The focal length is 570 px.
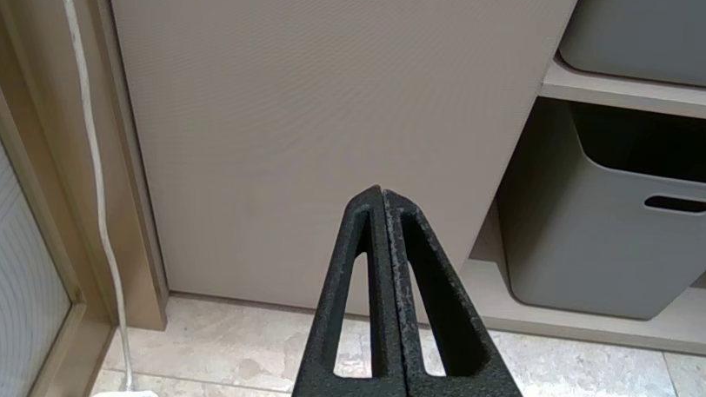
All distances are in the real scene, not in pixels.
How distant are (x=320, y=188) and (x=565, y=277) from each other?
39.2 centimetres

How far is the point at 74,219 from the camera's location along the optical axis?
2.117 feet

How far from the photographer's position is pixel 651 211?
0.698m

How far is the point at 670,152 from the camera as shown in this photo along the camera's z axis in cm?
87.6

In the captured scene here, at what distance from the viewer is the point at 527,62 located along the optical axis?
0.537 m

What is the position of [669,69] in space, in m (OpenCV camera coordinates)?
(0.309, -0.126, 0.571)

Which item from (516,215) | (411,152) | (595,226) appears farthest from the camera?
(516,215)

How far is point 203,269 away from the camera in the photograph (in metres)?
0.812

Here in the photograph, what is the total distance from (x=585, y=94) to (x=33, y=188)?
1.864ft

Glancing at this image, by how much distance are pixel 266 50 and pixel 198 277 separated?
40.9 centimetres

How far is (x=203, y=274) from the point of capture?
0.819 m

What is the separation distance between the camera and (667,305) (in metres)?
0.844

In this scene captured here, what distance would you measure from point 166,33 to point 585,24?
396 mm

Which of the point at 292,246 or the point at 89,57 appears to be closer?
the point at 89,57

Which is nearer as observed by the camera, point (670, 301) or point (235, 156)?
point (235, 156)

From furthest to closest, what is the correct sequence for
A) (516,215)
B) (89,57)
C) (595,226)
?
(516,215) > (595,226) > (89,57)

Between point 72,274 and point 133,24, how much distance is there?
328 millimetres

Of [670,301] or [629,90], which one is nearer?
[629,90]

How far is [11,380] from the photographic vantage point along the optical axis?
585 mm

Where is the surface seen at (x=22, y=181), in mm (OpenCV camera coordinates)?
(-336, -17, 562)

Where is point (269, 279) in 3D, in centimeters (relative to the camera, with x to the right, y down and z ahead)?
(-12.3, 11.8, 81.7)

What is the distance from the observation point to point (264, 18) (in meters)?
0.521

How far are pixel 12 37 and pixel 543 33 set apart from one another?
463mm
